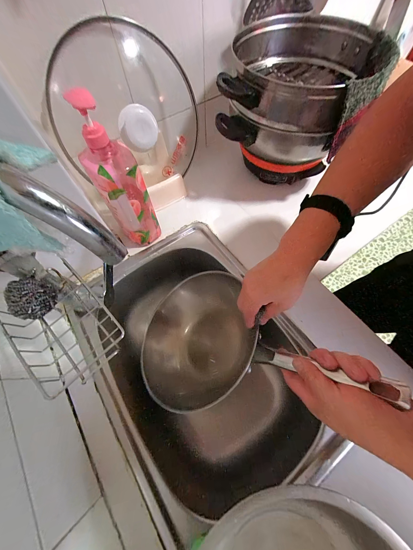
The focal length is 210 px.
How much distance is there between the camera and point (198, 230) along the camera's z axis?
1.743ft

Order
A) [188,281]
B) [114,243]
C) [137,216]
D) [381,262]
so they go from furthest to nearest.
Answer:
[381,262] > [188,281] > [137,216] > [114,243]

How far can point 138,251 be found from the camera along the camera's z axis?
0.512m

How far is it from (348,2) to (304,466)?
43.06 inches

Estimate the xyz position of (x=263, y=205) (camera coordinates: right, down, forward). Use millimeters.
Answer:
(162, -196, 579)

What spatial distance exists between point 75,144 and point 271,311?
0.597 meters

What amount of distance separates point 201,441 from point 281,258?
1.401 feet

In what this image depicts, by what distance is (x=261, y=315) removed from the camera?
35.1 centimetres

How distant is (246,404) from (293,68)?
0.851 meters

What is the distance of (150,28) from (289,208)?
0.681 metres

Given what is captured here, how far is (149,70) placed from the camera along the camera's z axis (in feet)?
1.525

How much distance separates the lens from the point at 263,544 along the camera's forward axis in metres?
0.308

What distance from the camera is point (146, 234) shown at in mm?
485

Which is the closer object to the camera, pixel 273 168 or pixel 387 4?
pixel 273 168

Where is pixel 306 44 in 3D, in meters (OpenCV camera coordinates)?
(0.244, -0.562, 0.499)

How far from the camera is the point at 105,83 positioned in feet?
1.423

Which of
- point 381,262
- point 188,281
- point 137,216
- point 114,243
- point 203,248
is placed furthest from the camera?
point 381,262

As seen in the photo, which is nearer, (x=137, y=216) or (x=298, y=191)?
(x=137, y=216)

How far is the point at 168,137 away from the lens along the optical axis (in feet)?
1.884

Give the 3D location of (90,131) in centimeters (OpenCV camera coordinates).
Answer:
(-17.5, -21.7, 31.0)

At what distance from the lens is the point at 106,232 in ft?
0.589

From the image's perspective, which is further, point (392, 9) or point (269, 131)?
point (392, 9)

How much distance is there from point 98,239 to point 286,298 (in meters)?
0.263
